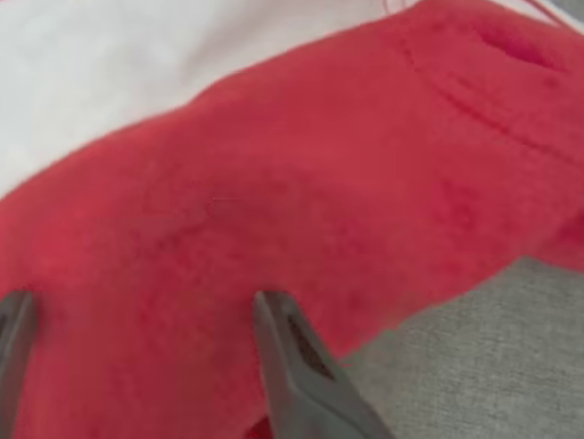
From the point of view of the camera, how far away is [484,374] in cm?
14.9

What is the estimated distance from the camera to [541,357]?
0.150 m

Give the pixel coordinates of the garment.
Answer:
(210, 194)

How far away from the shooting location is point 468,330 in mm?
153

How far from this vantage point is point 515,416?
0.146 meters

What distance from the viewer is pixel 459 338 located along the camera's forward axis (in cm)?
15.2

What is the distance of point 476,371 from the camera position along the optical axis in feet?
0.489

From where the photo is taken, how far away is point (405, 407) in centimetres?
14.6

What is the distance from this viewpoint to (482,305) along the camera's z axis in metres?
0.154
